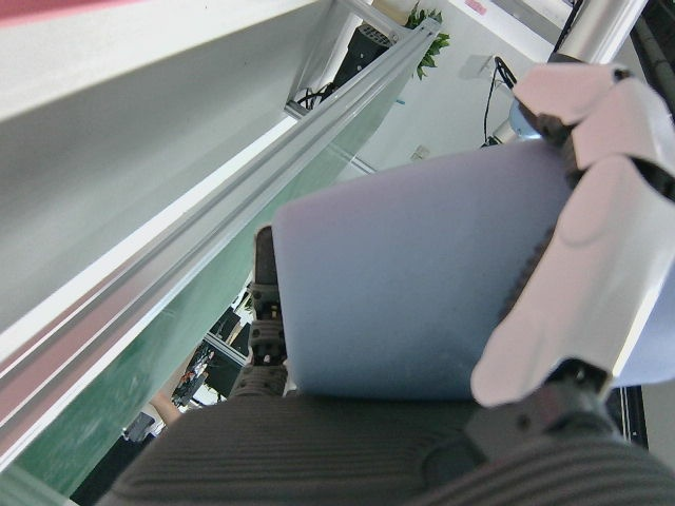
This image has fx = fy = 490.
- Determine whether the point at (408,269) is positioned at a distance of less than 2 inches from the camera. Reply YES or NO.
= NO
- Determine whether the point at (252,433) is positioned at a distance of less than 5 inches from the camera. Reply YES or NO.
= YES
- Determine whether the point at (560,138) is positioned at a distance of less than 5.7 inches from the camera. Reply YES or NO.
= YES
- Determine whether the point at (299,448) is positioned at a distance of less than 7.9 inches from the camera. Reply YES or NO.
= YES
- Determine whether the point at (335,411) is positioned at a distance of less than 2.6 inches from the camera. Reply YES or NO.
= NO
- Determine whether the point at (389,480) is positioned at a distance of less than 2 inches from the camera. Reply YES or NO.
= NO
